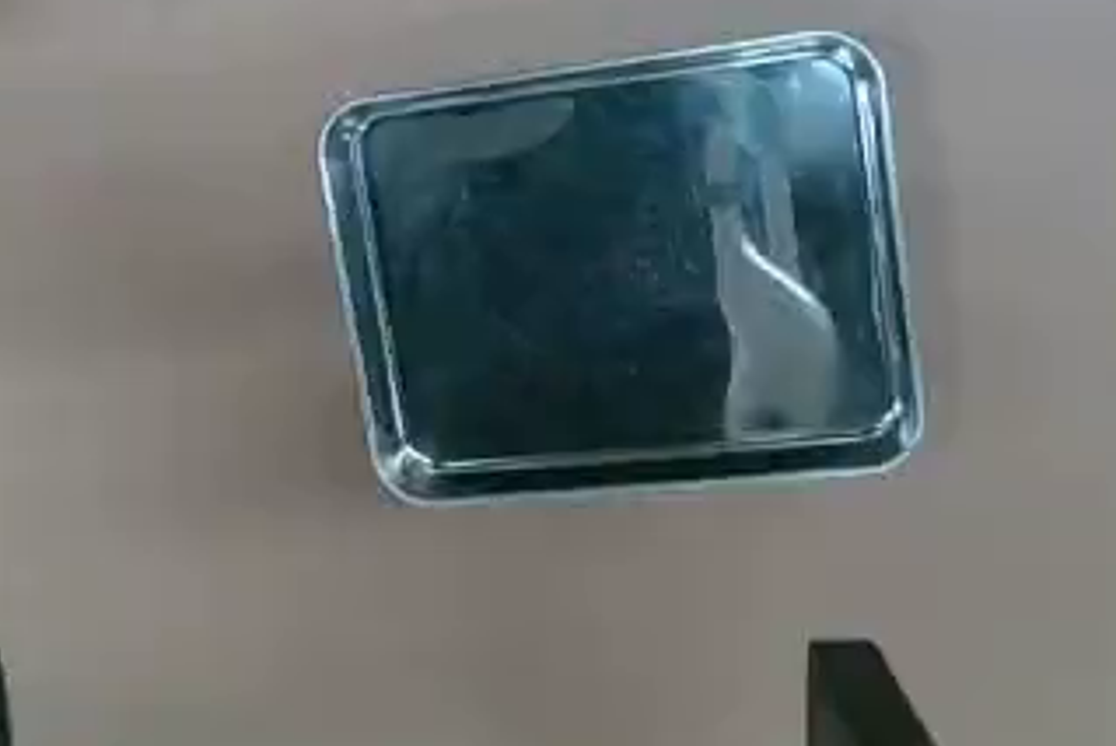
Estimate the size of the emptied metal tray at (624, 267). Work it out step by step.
Real size: about 26.4 cm
Edge pixels: (348, 307), (901, 245)
Apparent size = sqrt((901 - 348)^2 + (307 - 245)^2) = 556 px
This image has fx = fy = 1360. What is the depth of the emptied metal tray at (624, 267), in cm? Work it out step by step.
Distance from the camera = focal length * real size / apparent size = 1360 * 26.4 / 556 = 64.6 cm
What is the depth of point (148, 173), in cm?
69.4
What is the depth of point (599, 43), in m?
0.634
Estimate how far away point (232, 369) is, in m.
0.701
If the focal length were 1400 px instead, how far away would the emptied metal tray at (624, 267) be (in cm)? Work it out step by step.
Distance from the camera = focal length * real size / apparent size = 1400 * 26.4 / 556 = 66.5 cm
